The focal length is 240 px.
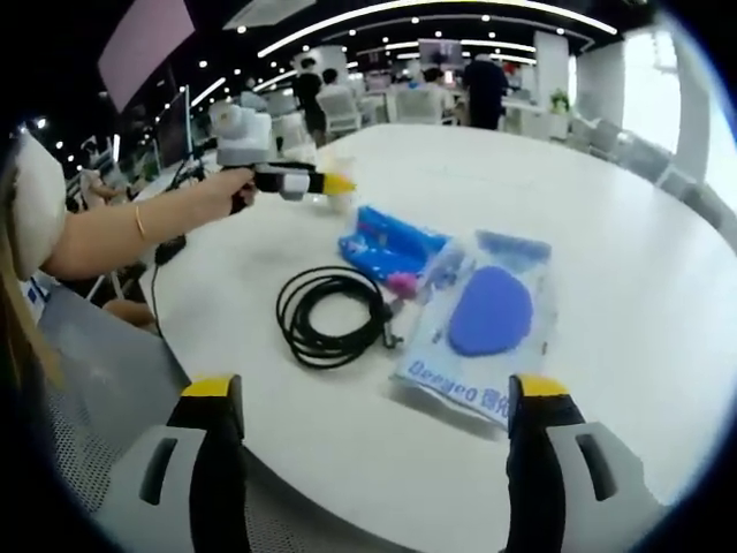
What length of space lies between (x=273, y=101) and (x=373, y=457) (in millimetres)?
5582

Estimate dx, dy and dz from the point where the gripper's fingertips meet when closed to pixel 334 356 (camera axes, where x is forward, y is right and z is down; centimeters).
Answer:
(6.4, -4.4, 1.4)

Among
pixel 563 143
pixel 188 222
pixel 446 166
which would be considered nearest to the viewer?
pixel 188 222

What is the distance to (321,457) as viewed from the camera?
5.63 inches

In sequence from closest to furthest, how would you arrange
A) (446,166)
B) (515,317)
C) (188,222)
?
(515,317) < (188,222) < (446,166)

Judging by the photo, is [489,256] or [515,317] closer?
[515,317]

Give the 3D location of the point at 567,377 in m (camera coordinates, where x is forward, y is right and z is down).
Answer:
(0.151, 0.172, 0.094)

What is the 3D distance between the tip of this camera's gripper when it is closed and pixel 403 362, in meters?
0.057

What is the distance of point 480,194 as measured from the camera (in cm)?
39.7

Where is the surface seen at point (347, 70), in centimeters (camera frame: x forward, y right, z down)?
(262.6, -38.1, -290.9)

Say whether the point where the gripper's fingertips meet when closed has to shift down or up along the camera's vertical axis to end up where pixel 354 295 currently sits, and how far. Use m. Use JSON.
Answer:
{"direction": "up", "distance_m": 0.030}

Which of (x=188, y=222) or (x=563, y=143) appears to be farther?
(x=563, y=143)

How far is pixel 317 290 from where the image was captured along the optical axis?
0.857ft

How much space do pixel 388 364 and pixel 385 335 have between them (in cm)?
2.6

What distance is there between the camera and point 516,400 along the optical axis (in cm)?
7.9

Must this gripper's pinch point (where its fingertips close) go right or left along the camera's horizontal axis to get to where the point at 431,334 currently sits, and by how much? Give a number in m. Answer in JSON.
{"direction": "right", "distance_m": 0.039}

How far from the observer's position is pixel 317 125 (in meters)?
2.885

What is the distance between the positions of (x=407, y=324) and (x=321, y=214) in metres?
0.267

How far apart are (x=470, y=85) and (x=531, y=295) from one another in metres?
2.608

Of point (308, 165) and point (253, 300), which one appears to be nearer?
point (253, 300)

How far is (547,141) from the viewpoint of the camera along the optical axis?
202.0cm

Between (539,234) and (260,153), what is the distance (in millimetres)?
387

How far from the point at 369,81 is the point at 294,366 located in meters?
3.743

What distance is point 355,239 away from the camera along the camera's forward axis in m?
0.311

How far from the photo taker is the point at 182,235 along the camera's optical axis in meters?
0.443

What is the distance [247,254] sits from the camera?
35.9 cm

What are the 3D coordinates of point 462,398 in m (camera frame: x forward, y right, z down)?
(0.149, 0.063, 0.090)
